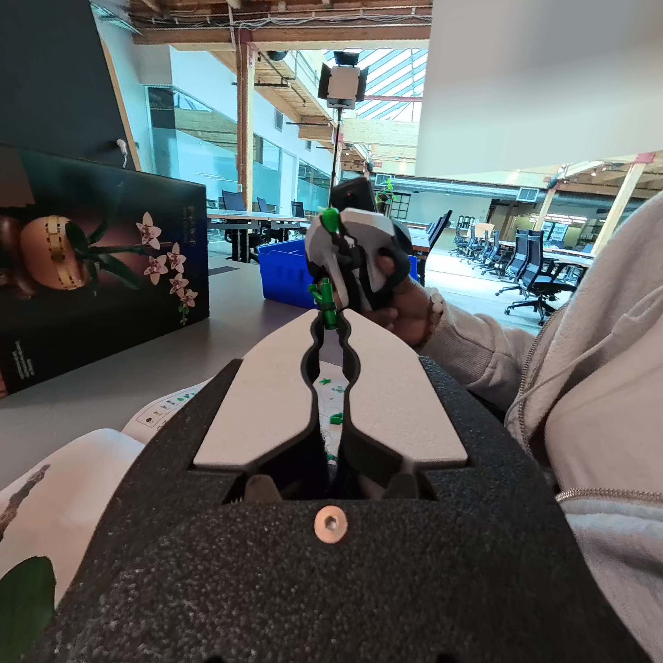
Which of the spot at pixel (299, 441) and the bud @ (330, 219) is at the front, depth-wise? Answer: the spot at pixel (299, 441)
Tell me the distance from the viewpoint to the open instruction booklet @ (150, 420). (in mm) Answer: 214 mm
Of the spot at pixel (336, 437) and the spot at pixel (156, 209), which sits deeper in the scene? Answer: the spot at pixel (156, 209)
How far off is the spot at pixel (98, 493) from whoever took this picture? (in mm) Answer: 160 mm
